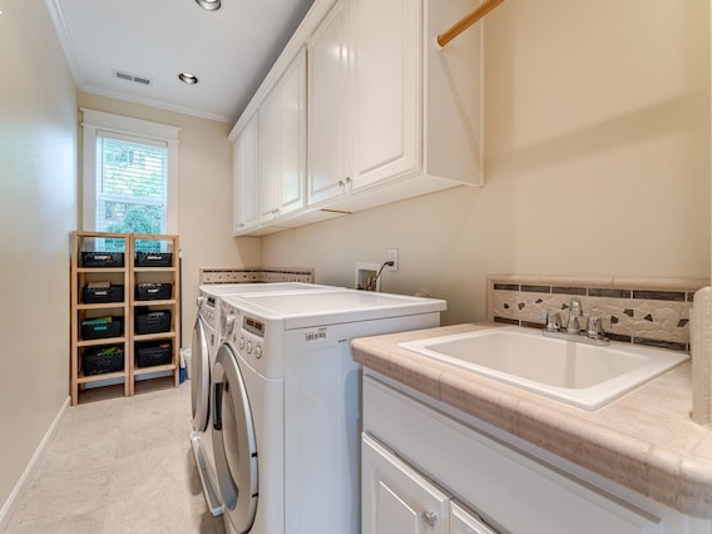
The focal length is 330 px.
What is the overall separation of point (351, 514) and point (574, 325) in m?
0.92

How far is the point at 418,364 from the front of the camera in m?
0.74

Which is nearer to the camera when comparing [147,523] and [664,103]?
[664,103]

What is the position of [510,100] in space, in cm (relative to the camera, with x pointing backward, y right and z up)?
(-124, 58, 62)

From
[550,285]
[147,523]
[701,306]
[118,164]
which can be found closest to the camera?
[701,306]

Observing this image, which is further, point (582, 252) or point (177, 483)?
point (177, 483)

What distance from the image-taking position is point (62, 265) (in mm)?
2307

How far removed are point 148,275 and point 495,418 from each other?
3361 millimetres

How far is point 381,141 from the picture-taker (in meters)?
1.31

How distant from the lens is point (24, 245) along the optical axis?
1.60 meters

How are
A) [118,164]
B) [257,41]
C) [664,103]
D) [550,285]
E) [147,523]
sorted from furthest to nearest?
[118,164] → [257,41] → [147,523] → [550,285] → [664,103]

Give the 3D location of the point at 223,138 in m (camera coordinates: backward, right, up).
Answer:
(-3.47, -1.43, 1.39)

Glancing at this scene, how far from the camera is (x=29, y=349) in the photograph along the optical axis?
166 cm

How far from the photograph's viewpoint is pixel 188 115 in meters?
3.28

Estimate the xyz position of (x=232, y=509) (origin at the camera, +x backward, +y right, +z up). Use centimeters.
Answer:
(-114, -44, -86)

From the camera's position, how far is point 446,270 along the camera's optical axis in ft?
4.83

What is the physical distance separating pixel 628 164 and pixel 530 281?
1.41ft

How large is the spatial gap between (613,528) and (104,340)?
3.30 metres

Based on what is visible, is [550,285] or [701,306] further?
[550,285]

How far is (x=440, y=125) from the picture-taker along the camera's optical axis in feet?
3.89

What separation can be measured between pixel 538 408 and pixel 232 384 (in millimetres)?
944

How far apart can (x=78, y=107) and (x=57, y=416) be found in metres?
2.52

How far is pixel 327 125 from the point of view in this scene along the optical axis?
167 cm
